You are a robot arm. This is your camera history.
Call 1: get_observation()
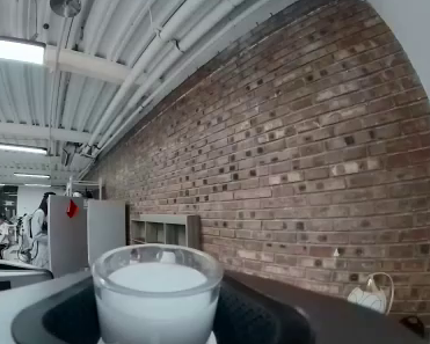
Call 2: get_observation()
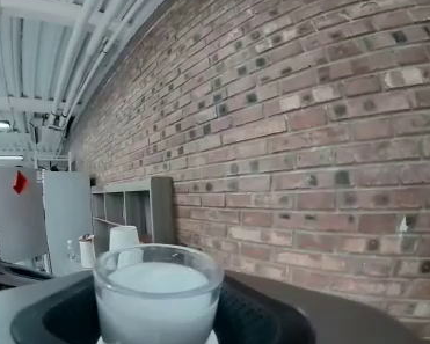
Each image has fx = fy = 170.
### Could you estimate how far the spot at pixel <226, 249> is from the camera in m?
0.66m

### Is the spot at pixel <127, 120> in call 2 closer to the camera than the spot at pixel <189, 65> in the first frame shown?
Yes

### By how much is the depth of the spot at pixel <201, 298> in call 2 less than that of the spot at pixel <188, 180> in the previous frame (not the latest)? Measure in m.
1.34m

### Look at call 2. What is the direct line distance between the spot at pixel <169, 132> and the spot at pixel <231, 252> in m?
0.63m

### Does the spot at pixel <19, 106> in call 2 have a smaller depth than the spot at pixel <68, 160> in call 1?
Yes

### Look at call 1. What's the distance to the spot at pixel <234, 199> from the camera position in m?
1.11m

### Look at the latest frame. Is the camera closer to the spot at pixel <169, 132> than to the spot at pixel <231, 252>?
No

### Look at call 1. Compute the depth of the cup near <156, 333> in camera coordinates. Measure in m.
0.05m

